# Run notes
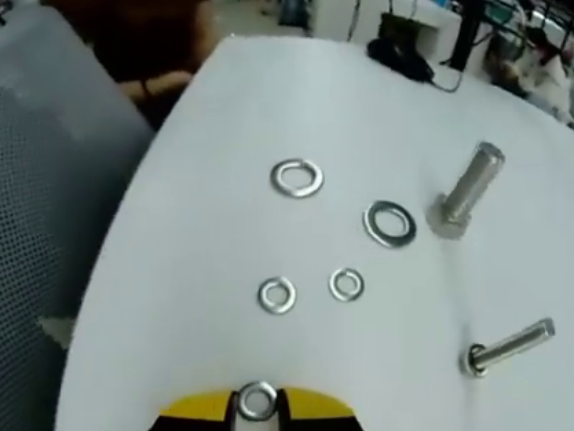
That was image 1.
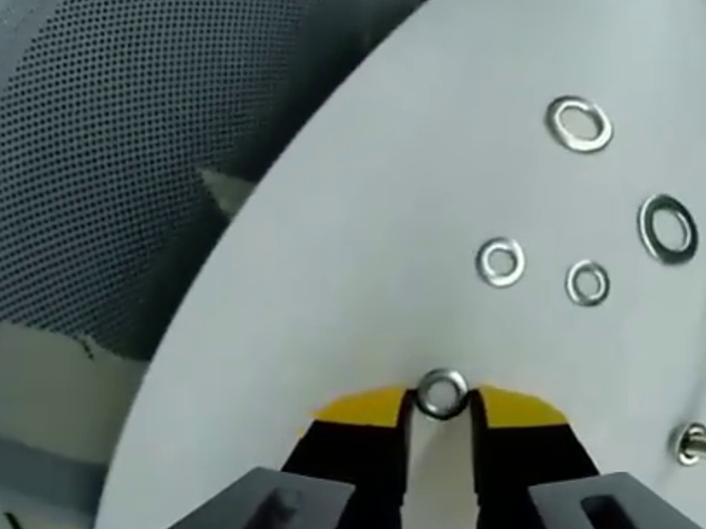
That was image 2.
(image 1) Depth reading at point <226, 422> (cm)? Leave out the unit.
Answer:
7.2
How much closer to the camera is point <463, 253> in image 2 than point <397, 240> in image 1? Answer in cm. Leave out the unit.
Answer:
3.1
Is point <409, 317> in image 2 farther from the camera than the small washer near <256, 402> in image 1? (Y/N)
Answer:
Y.
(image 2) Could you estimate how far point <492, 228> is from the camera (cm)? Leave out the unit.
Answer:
14.0
